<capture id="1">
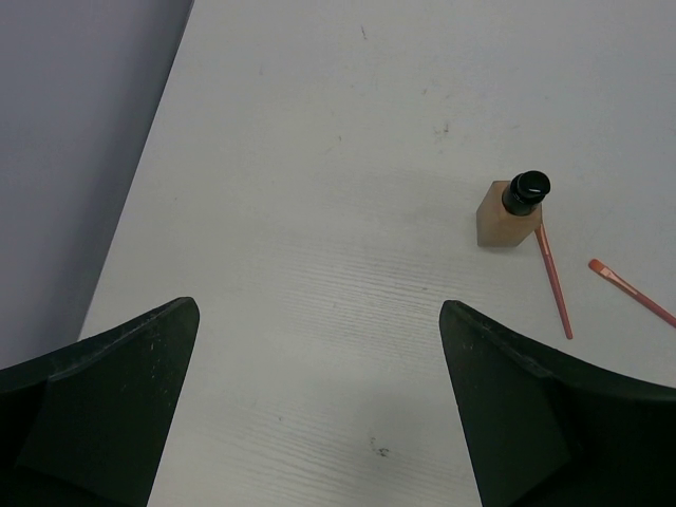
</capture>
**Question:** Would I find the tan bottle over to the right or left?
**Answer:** Right.

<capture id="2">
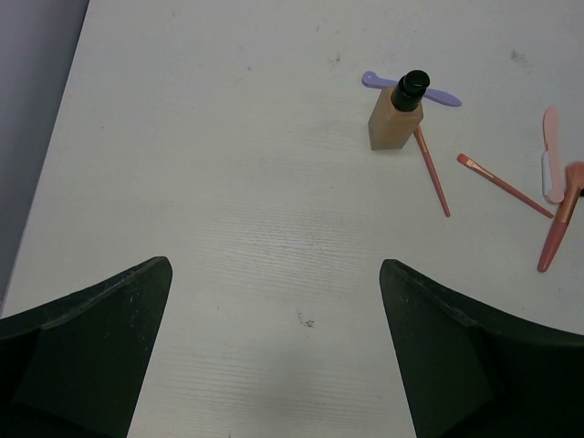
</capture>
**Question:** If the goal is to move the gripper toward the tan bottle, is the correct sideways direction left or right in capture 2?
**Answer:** Right.

